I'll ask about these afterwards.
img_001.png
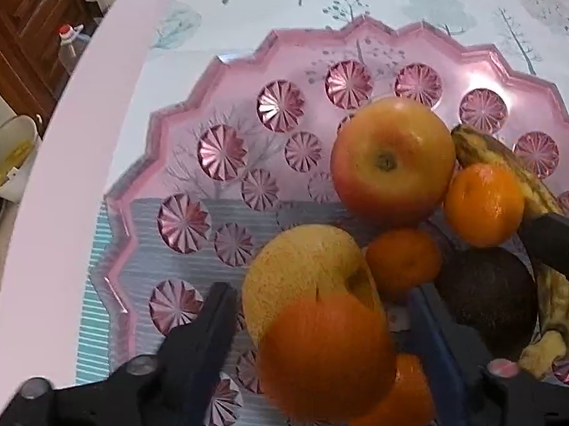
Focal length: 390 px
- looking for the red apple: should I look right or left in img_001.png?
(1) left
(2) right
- 2
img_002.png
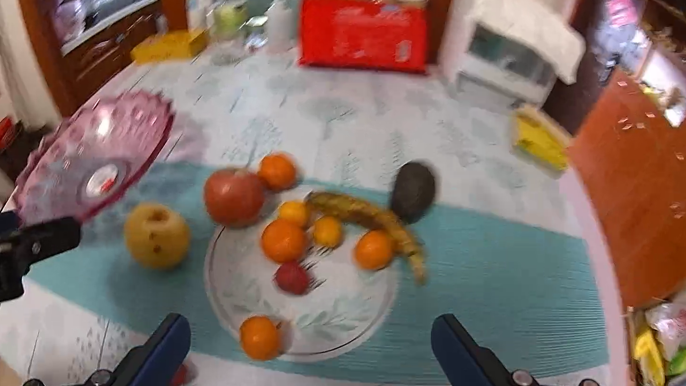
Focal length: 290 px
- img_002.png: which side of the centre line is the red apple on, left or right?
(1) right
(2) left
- 2
